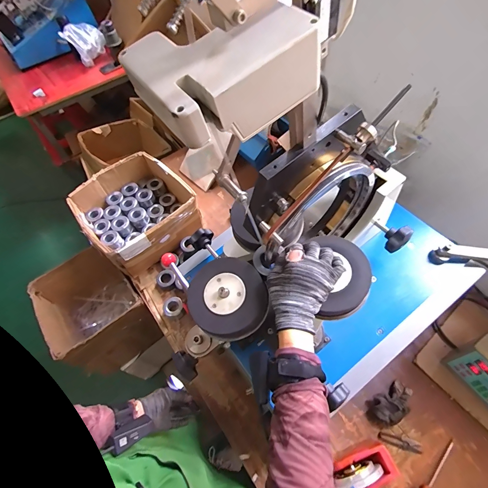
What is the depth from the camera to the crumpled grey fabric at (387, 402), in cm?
72.8
